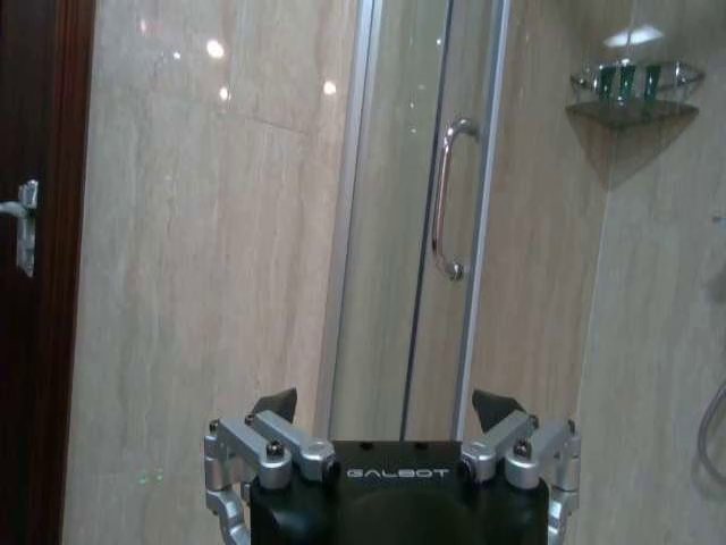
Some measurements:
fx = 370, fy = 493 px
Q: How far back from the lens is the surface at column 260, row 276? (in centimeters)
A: about 81.7cm
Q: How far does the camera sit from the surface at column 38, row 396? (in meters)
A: about 0.693m
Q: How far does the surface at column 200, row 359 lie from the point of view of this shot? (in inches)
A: about 31.1in
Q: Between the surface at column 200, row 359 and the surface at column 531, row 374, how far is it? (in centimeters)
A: about 89.4cm
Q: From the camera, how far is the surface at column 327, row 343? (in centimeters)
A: about 85.6cm
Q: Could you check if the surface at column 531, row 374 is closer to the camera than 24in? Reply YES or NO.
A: NO
